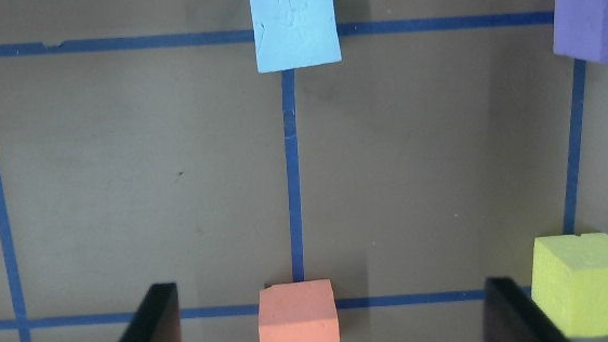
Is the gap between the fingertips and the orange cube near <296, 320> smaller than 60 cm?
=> yes
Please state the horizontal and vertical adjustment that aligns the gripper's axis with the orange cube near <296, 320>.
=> left 0.9 cm and down 12.5 cm
